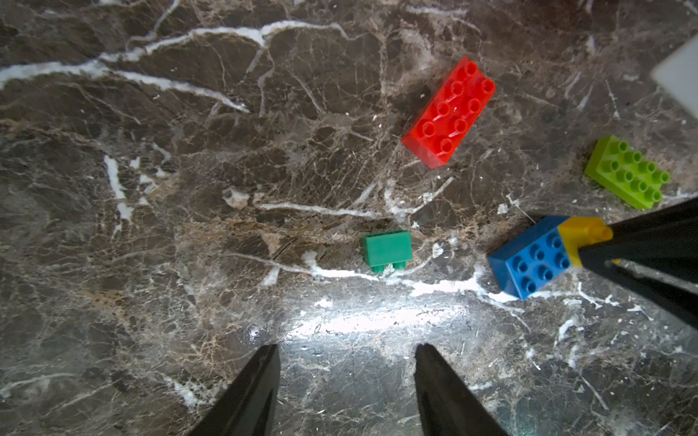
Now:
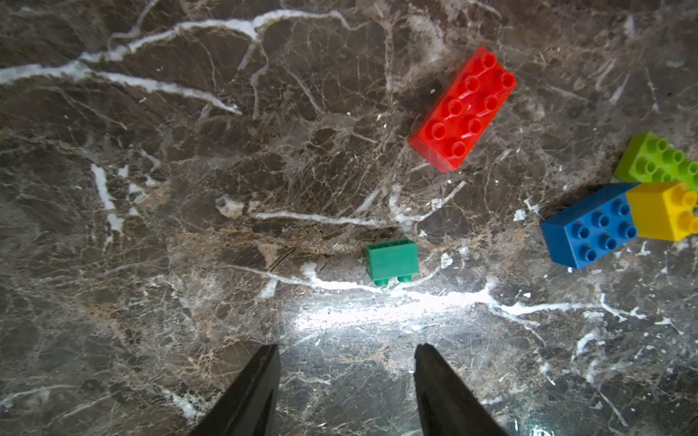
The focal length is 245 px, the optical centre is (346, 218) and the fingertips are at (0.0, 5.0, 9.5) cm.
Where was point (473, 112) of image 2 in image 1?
[458, 113]
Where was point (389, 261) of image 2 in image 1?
[384, 250]
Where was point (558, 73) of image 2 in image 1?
[532, 83]
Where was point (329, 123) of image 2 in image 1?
[329, 122]
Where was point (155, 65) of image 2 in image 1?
[169, 66]
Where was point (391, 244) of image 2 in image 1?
[386, 233]
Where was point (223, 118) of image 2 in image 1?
[231, 115]
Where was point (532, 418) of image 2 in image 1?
[521, 403]
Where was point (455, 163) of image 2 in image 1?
[444, 158]
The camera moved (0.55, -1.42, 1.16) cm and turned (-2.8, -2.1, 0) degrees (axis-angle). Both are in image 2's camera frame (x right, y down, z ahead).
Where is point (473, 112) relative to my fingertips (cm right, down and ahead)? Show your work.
Same point in image 1: (458, 113)
Lens distortion: small, but non-square pixels can throw off triangulation
Depth by eye ≈ 14.9 cm
Right of the camera ≈ 7.8 cm
Down from the camera ≈ -6.1 cm
Offset = (right, down, depth) - fingertips = (7.8, -6.1, 14.9) - (0.0, 5.0, 9.5) = (7.8, -11.1, 5.4) cm
Between the fingers? no
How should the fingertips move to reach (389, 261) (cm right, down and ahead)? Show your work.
Same point in image 1: (384, 250)
Lens distortion: small
Without the rotation = (384, 250) rotated by (2.8, 2.1, 0) degrees = (393, 238)
Disparity in y = 238 - 261 = -23 px
Pixels from centre = 238 - 218 = 20 px
Depth = (focal length * move down - pixels from centre * move ahead) / disparity = (245 * (-1.42) - 20 * 1.16) / (-23) = (-347.9 - 23.2) / (-23) = -371.1 / (-23) = 16.1 cm
Right of the camera = (x - centre x) * depth / focal length = (389 - 346) * 16.1 / 245 = 2.8 cm
Down from the camera = (y - centre y) * depth / focal length = (261 - 218) * 16.1 / 245 = 2.8 cm
Offset = (right, down, depth) - fingertips = (2.8, 2.8, 16.1) - (0.0, 5.0, 9.5) = (2.8, -2.2, 6.6) cm
Between the fingers? no
